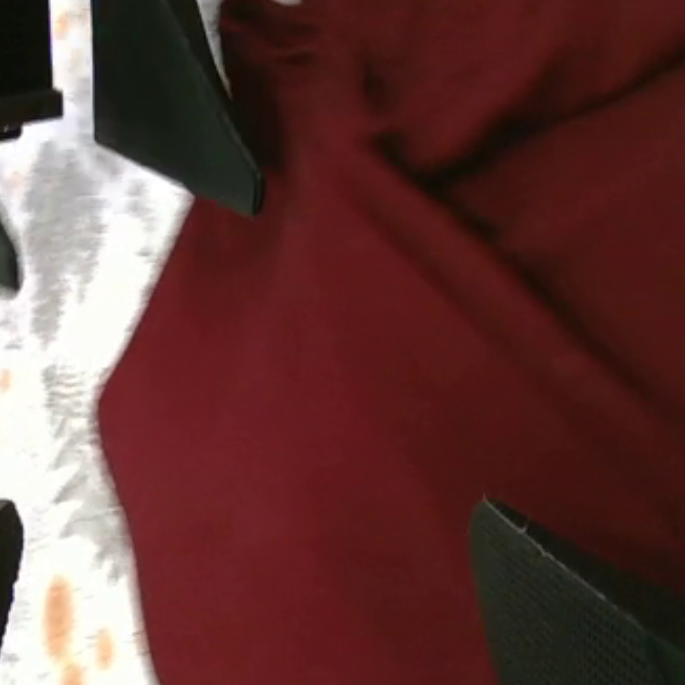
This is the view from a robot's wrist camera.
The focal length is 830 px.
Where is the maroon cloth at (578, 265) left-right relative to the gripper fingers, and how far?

0.069 metres to the right

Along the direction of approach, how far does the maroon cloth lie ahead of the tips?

around 0.051 metres

